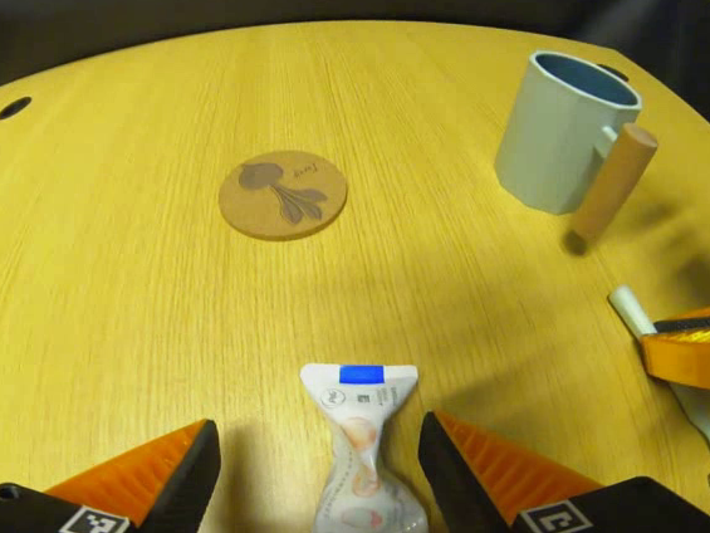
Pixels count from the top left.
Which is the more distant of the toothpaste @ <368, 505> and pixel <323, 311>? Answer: Pixel <323, 311> is deeper.
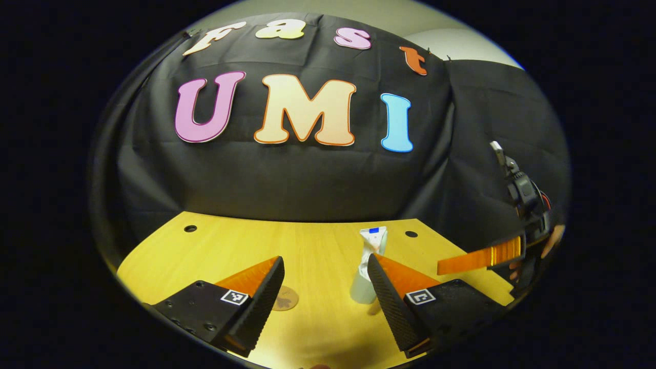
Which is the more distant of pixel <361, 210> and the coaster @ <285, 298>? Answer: Pixel <361, 210> is deeper.
